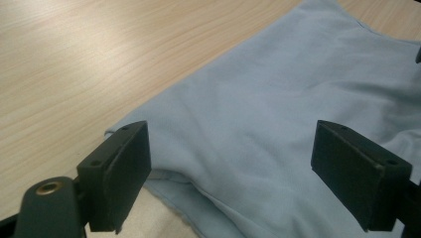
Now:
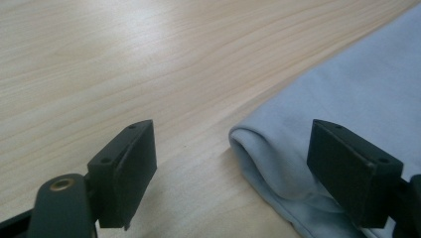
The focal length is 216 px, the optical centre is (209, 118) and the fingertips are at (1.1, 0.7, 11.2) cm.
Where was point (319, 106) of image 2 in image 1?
[181, 105]
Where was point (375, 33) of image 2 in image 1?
[250, 38]
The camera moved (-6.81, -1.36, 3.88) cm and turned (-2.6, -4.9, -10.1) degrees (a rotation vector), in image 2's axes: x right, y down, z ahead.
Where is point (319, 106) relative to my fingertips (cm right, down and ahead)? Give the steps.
Same point in image 1: (181, 105)
Lens distortion: small
Corrected for the turn = (181, 105) rotated by (2.6, 4.9, 10.1) degrees = (203, 92)
Disparity in x = 203 − 319 = -116 px
Pixels from centre = 203 − 209 = -6 px
Depth = (focal length × move right − pixels from centre × move ahead) ÷ disparity = (216 × (-6.81) − (-6) × 3.88) ÷ (-116) = (-1470.96 − (-23.28)) ÷ (-116) = -1447.68 ÷ (-116) = 12.5 cm
Right of the camera = (x − centre x) × depth ÷ focal length = (319 − 209) × 12.5 ÷ 216 = 6.4 cm
Down from the camera = (y − centre y) × depth ÷ focal length = (106 − 118) × 12.5 ÷ 216 = -0.7 cm
Offset = (right, down, depth) − fingertips = (6.4, -0.7, 12.5) − (1.1, 0.7, 11.2) = (5.3, -1.4, 1.3) cm
If I closed now, would that point be between the fingertips? no
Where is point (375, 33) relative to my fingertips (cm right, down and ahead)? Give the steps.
Same point in image 1: (250, 38)
Lens distortion: small
Corrected for the turn = (250, 38) rotated by (2.6, 4.9, 10.1) degrees = (285, 35)
Disparity in x = 285 − 375 = -90 px
Pixels from centre = 285 − 209 = 76 px
Depth = (focal length × move right − pixels from centre × move ahead) ÷ disparity = (216 × (-6.81) − 76 × 3.88) ÷ (-90) = (-1470.96 − 294.88) ÷ (-90) = -1765.84 ÷ (-90) = 19.6 cm
Right of the camera ≈ 15.3 cm
Down from the camera ≈ -7.9 cm
Offset = (right, down, depth) − fingertips = (15.3, -7.9, 19.6) − (1.1, 0.7, 11.2) = (14.2, -8.6, 8.4) cm
If I closed now, would that point be between the fingertips? no
